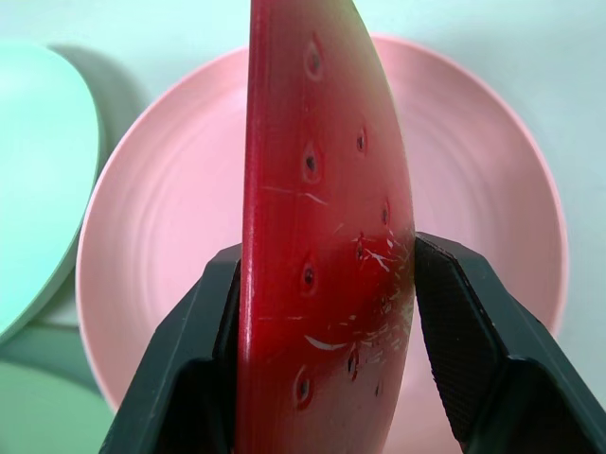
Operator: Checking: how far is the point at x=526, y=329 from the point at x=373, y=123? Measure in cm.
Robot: 5.0 centimetres
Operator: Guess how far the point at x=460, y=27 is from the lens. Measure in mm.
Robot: 191 millimetres
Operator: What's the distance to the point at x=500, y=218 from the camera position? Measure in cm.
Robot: 15.0 centimetres
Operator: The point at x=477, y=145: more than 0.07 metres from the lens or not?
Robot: yep
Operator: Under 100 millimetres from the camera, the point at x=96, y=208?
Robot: nope
